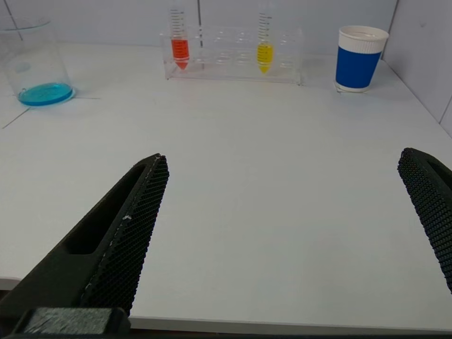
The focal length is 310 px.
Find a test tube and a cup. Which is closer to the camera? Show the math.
Test tube: pixel (179, 38), depth ~ 51.5 cm
Cup: pixel (363, 39), depth ~ 45.5 cm
Compare the depths: 45.5 < 51.5
Closer to the camera: cup
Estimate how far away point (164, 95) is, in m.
0.480
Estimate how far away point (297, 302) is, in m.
0.221
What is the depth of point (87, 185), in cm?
31.1
